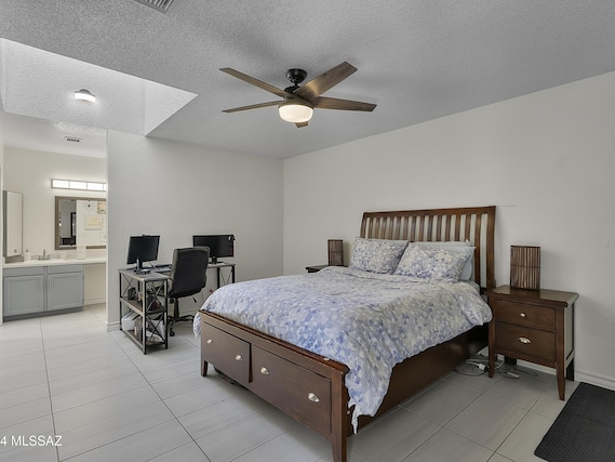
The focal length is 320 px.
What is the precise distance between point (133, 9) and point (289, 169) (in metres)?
3.98

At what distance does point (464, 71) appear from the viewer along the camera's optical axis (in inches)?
103

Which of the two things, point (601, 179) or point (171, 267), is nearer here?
point (601, 179)

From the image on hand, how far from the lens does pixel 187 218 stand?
482cm

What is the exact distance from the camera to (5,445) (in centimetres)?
199

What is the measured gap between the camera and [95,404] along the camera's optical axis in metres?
2.43

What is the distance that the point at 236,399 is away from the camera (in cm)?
248

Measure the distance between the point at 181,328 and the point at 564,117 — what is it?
4.85 meters

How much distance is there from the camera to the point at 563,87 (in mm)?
2818

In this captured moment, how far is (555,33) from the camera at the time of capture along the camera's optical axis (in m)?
2.08

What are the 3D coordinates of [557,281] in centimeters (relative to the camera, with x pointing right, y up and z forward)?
(223, -45, 284)

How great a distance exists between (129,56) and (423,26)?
6.85 feet

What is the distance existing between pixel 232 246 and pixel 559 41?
14.4 feet

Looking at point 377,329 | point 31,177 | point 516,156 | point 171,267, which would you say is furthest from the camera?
point 31,177

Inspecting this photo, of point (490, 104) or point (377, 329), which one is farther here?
point (490, 104)

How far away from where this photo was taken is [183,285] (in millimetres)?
3930

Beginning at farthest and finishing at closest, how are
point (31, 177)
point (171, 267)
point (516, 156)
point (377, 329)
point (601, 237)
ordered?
point (31, 177) > point (171, 267) > point (516, 156) > point (601, 237) > point (377, 329)

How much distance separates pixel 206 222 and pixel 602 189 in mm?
4649

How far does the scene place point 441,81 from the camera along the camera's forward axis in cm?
279

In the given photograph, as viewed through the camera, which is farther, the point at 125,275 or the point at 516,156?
the point at 125,275

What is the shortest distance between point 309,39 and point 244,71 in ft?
2.30

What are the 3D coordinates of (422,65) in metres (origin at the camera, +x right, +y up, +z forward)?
(0.90, 1.30, 2.52)

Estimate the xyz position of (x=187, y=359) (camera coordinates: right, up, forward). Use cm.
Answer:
(-120, -130, 328)
